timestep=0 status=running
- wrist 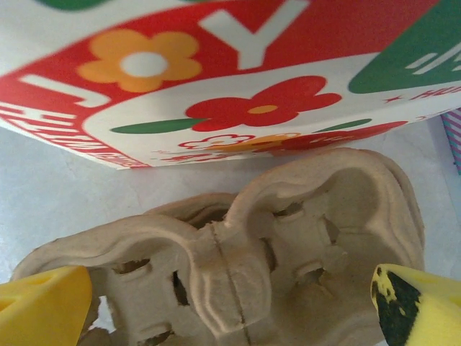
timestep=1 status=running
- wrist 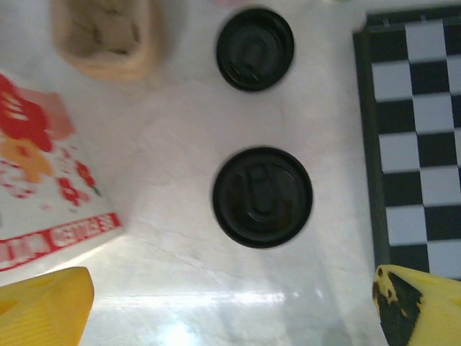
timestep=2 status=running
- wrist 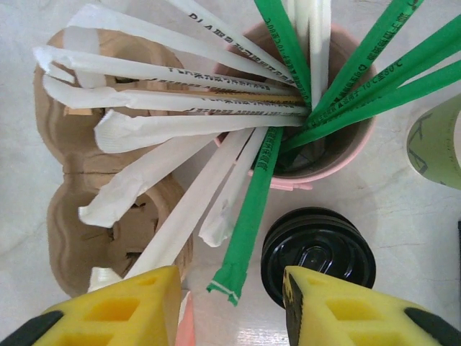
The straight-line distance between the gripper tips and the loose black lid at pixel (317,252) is 170 mm.
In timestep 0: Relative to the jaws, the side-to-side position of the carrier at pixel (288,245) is 38 mm right.
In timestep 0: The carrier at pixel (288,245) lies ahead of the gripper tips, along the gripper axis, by 78 mm.
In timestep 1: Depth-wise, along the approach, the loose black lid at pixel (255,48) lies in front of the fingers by 295 mm.
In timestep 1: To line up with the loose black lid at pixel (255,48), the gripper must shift right.
